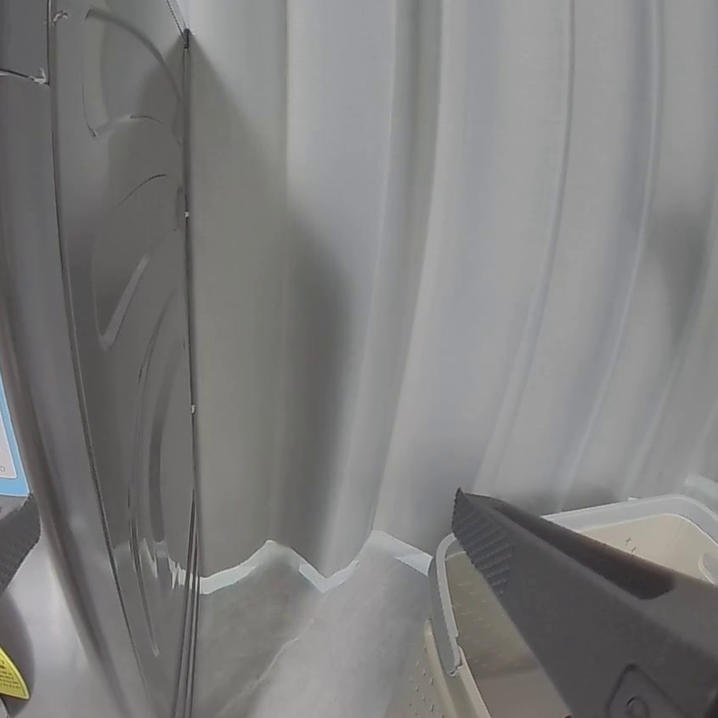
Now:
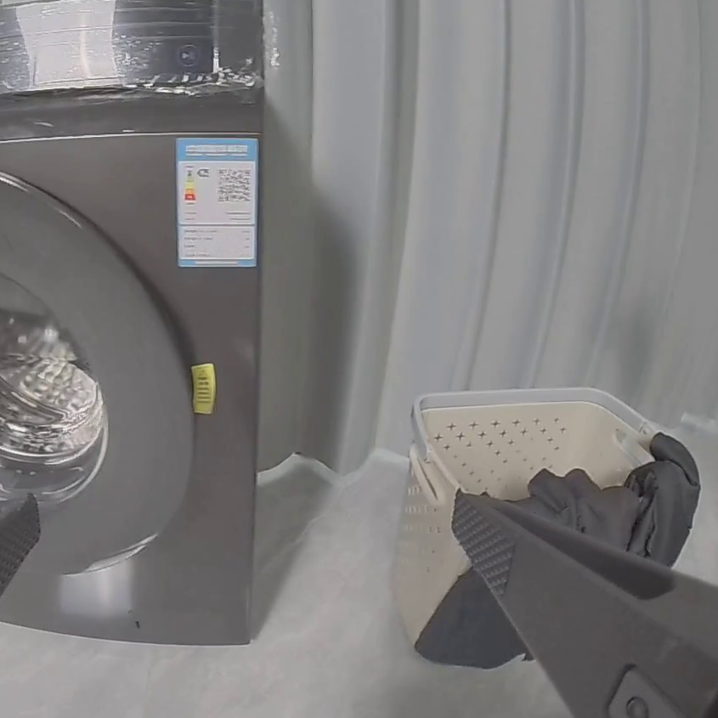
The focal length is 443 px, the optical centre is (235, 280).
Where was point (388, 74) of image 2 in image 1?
[401, 23]
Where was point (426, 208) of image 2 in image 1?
[453, 226]
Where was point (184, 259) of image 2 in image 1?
out of view
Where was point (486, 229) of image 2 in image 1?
[541, 260]
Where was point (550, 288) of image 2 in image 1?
[616, 337]
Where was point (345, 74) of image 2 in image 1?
[334, 26]
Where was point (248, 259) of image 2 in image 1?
[3, 475]
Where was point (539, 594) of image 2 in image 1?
on the gripper
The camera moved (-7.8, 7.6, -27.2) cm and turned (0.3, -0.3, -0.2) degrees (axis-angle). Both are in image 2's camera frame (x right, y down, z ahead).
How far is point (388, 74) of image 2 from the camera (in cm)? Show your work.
Match in image 1: (401, 23)
Lens distortion: too large to triangulate
Estimated depth ≈ 70.8 cm
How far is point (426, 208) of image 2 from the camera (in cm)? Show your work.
Match in image 1: (453, 226)
Lens distortion: too large to triangulate
Estimated depth ≈ 85.1 cm
